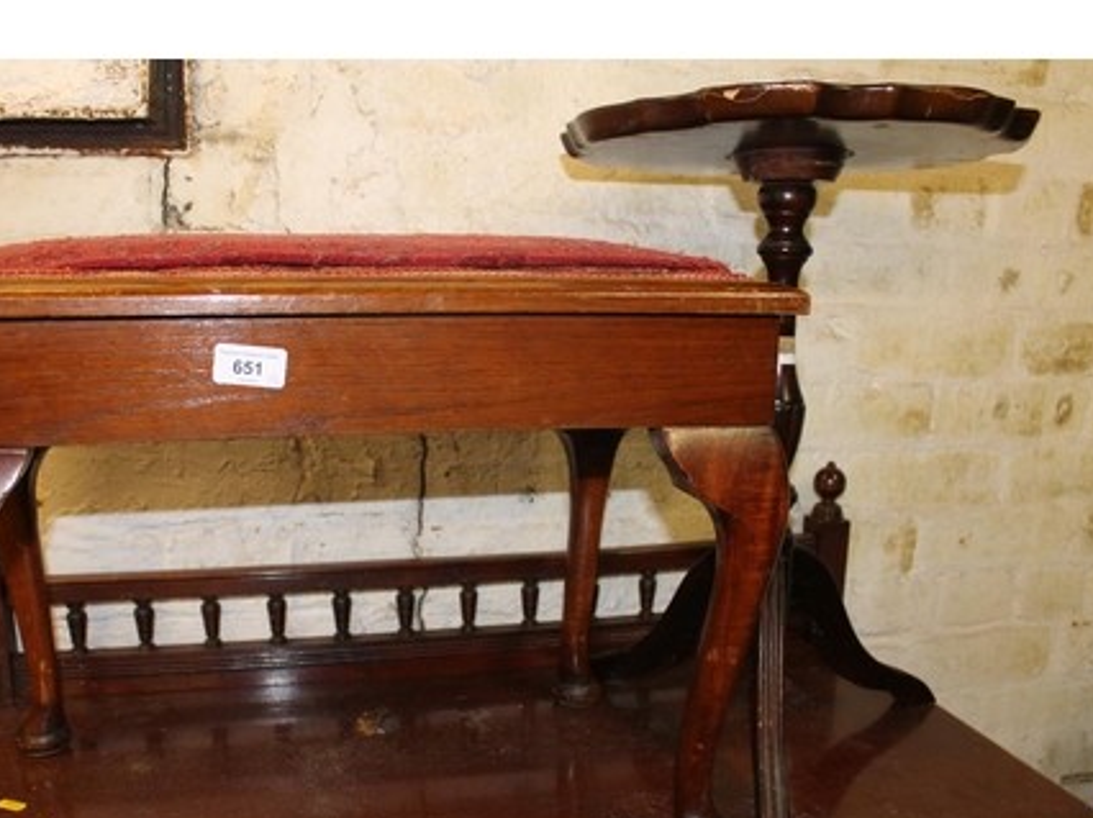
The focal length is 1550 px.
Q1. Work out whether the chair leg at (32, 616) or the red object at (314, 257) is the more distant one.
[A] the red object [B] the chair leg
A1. [B] the chair leg

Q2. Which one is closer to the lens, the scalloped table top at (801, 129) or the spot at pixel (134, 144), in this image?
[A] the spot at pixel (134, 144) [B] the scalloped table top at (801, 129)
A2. [B] the scalloped table top at (801, 129)

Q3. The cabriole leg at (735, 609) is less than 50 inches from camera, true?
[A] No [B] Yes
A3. [B] Yes

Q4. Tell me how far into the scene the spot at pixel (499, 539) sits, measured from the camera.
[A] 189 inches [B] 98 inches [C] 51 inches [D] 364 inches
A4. [C] 51 inches

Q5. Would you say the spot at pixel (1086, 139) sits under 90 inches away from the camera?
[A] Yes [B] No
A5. [A] Yes

